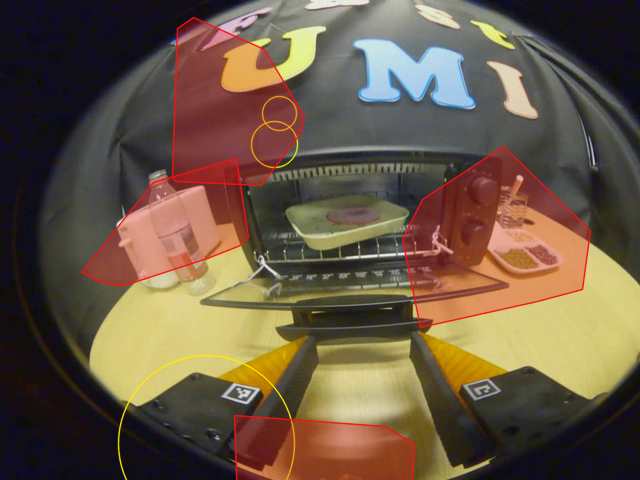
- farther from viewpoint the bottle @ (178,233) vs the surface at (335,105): the surface at (335,105)
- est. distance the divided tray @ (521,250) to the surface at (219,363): 54 centimeters
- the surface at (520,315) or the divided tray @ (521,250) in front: the surface at (520,315)
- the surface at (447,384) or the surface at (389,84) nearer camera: the surface at (447,384)
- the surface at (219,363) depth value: 20 centimeters
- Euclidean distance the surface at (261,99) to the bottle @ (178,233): 46 centimeters
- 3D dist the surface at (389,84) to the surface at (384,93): 4 centimeters
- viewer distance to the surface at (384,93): 42 centimeters
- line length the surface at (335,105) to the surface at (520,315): 64 centimeters
